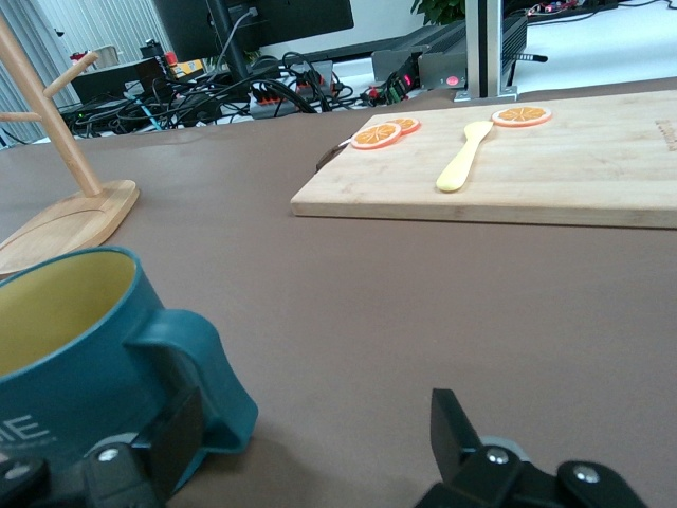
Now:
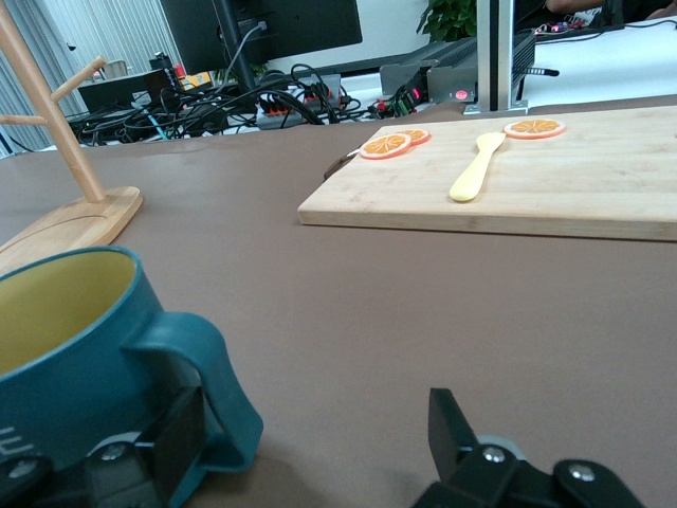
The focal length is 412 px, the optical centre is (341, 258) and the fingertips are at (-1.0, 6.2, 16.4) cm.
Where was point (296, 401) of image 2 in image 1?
[289, 386]
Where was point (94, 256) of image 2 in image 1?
[96, 257]
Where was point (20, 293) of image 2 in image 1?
[29, 292]
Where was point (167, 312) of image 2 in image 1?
[167, 309]
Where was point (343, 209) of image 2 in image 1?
[334, 200]
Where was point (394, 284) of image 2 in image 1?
[383, 273]
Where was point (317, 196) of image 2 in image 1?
[310, 187]
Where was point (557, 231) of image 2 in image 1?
[539, 219]
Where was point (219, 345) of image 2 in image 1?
[214, 339]
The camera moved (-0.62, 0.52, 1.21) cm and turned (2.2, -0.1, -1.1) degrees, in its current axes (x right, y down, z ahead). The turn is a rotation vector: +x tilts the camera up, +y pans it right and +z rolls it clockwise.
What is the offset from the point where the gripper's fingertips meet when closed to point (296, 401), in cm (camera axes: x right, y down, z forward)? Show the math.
Match in image 1: (289, 386)
Lens distortion: small, but the shift is too small to rely on once the turn is undone
Estimated depth: about 20.9 cm
Right of the camera = (x - centre x) * depth / focal length = (296 - 341) * 20.9 / 412 = -2.3 cm
Down from the camera = (y - centre y) * depth / focal length = (401 - 258) * 20.9 / 412 = 7.3 cm
Offset = (right, down, depth) - fingertips = (-2.3, 7.3, 20.9) - (-1.0, 6.2, 16.4) = (-1.3, 1.1, 4.5) cm
Would the fingertips close on that exact spot? no
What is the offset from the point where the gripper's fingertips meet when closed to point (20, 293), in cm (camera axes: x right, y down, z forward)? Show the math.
Match in image 1: (29, 292)
Lens distortion: small, but the shift is too small to rely on once the turn is undone
Estimated depth: about 17.5 cm
Right of the camera: about -13.8 cm
Down from the camera: about 1.5 cm
Offset = (right, down, depth) - fingertips = (-13.8, 1.5, 17.5) - (-1.0, 6.2, 16.4) = (-12.8, -4.7, 1.1) cm
Would the fingertips close on that exact spot? no
